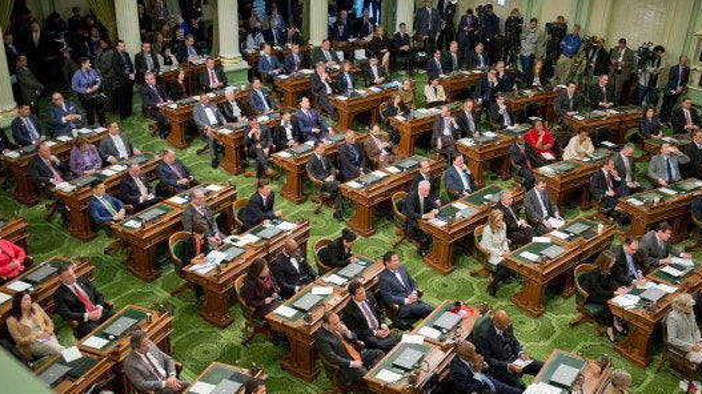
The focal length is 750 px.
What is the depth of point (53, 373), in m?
6.55
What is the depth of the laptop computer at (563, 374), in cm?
697.7
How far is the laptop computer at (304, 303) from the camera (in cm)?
793.6
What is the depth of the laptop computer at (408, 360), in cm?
710.2
